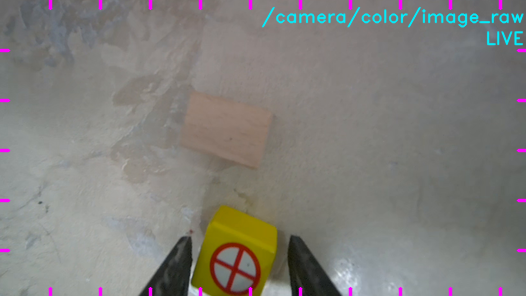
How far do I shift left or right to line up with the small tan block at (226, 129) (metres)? Close to 0.004 m to the left.
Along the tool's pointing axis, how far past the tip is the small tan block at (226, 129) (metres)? 0.005 m forward.
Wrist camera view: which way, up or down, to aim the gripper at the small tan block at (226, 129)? That's a move up.
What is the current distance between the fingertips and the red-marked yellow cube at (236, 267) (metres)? The gap is 0.008 m.
